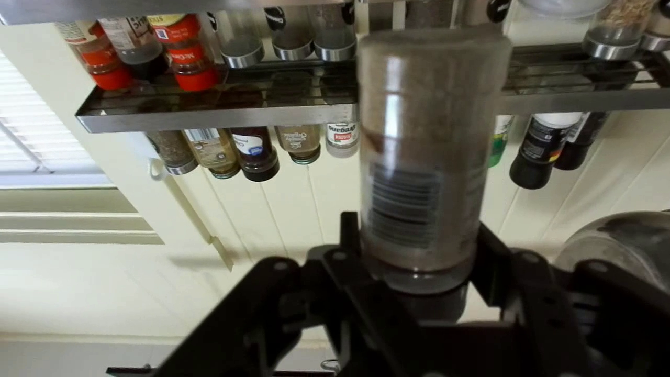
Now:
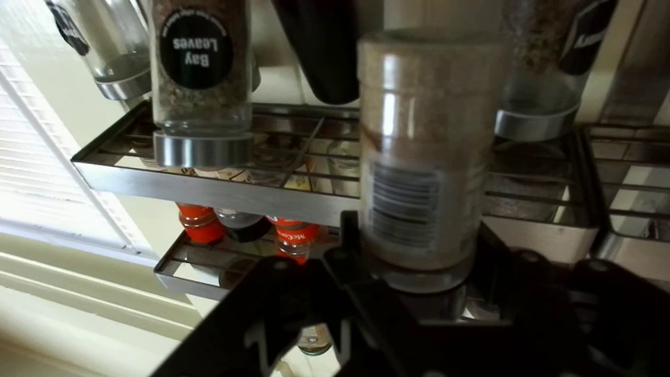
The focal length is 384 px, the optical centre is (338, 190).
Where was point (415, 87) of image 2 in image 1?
moved
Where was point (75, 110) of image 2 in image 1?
out of view
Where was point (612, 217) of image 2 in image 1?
out of view
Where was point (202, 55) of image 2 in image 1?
out of view
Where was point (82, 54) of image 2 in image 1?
out of view
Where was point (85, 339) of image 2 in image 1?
[13, 287]
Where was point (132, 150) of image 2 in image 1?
out of view
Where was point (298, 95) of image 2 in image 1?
out of view
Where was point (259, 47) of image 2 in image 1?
out of view
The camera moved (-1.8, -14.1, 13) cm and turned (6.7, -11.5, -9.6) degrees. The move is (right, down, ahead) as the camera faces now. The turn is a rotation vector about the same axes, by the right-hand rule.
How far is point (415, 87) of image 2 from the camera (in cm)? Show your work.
In image 1: it moved, so can't triangulate
Depth by eye: about 9.6 cm
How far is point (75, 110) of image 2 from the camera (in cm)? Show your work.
In image 1: out of view, so can't triangulate
Depth by eye: about 32.1 cm
